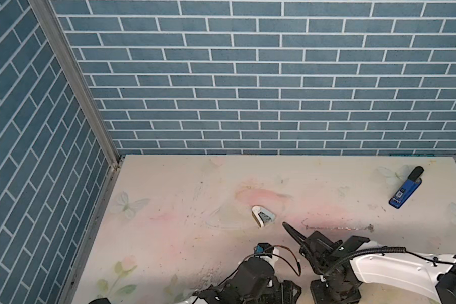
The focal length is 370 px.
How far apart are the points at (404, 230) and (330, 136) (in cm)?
38.1
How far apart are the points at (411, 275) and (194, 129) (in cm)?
84.6
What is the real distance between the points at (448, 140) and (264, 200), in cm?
65.2
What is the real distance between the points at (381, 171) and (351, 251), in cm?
59.8
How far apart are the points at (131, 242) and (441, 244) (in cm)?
86.2
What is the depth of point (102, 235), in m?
1.045
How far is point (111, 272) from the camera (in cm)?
97.1
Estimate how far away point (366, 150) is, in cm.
126.1
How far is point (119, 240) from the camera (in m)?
1.040
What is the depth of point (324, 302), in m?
0.809
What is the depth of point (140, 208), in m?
1.106
